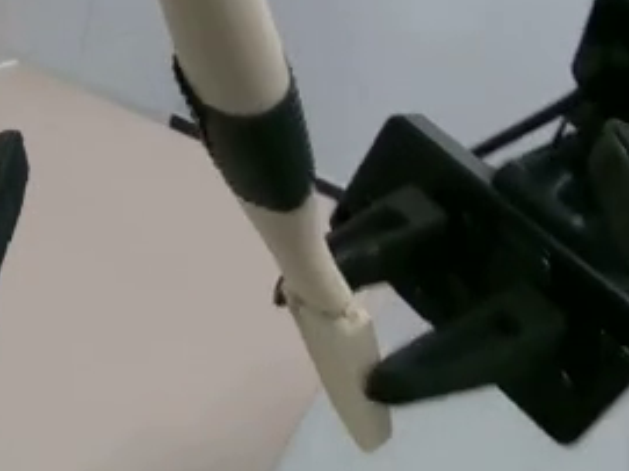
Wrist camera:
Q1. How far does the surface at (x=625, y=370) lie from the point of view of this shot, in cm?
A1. 24.2

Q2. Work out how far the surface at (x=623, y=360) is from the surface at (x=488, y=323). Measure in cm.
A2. 4.3

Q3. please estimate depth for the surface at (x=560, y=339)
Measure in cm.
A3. 24.7

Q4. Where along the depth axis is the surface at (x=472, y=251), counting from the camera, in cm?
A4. 26.8

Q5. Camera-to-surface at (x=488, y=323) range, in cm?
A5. 24.0

